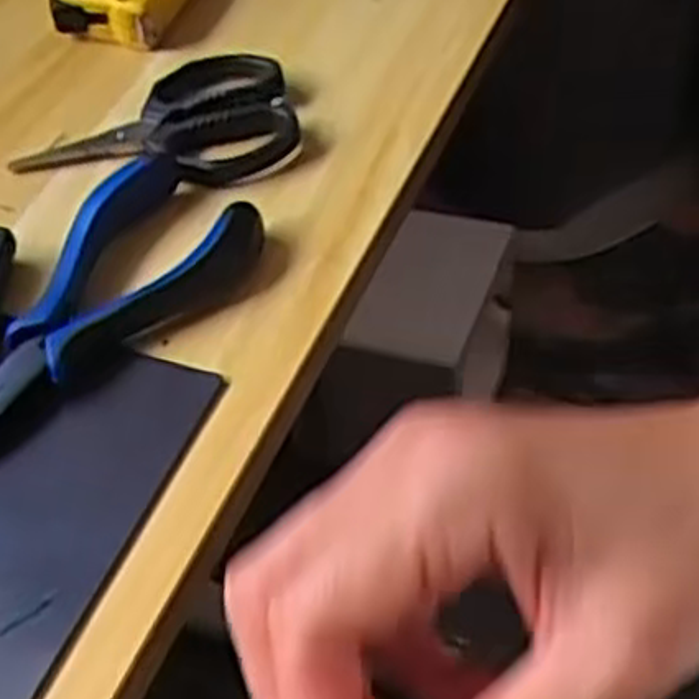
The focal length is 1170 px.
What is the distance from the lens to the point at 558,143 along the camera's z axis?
4.818ft

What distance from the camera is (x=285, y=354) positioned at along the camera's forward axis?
1.115ft

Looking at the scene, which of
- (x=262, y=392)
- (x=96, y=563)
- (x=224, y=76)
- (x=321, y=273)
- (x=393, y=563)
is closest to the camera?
(x=393, y=563)

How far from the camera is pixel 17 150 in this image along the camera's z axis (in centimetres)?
40.9

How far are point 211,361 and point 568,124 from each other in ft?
3.914

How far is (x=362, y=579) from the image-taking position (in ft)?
0.765

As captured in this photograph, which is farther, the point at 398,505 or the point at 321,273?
the point at 321,273

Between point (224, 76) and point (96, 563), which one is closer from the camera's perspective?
point (96, 563)

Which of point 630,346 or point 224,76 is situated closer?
point 224,76

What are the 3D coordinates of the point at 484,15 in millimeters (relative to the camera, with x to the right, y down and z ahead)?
(51, -128, 454)

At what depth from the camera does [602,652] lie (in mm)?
236

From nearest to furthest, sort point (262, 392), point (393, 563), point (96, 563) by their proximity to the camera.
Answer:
point (393, 563)
point (96, 563)
point (262, 392)

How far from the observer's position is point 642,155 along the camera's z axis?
1.505 metres

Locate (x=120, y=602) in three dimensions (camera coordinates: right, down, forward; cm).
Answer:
(-5.7, 6.4, 28.8)

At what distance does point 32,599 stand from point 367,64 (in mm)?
238

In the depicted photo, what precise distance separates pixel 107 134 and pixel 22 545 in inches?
6.48

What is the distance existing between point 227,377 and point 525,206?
4.029 ft

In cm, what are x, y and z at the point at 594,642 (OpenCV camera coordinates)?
(4.9, 5.9, 23.6)

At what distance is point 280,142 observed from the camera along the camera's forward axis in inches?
15.86

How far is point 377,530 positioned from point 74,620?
0.095m

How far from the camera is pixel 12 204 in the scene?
15.41 inches

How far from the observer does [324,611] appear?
0.233m

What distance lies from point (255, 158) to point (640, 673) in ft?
0.739
